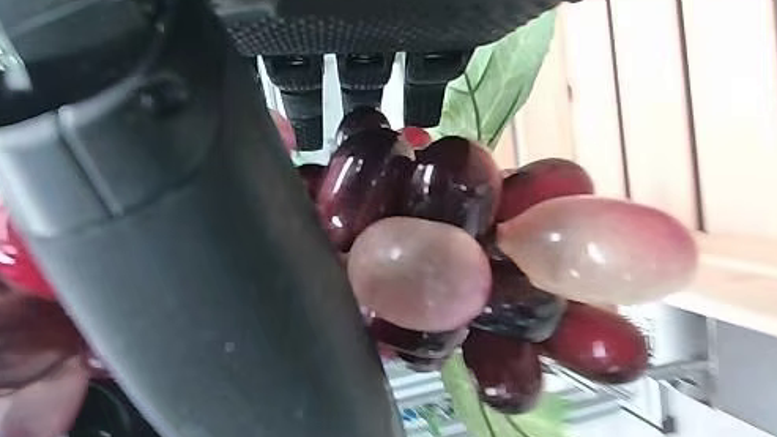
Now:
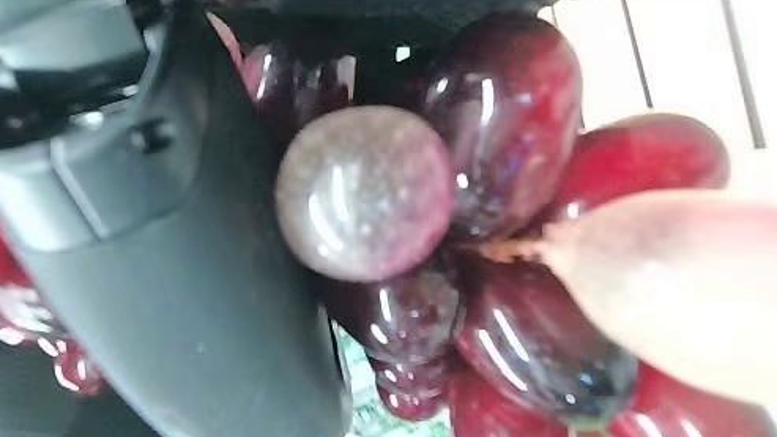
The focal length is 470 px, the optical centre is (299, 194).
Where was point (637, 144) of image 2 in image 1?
moved
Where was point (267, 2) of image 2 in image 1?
on the gripper
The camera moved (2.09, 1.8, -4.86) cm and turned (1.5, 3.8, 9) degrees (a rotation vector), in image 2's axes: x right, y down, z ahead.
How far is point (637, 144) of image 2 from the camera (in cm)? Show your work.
Same point in image 1: it moved, so can't triangulate
Estimated depth ~ 7.6 cm
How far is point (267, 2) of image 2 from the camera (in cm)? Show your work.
Same point in image 1: it moves with the camera, so can't triangulate
Estimated depth ~ 5.6 cm
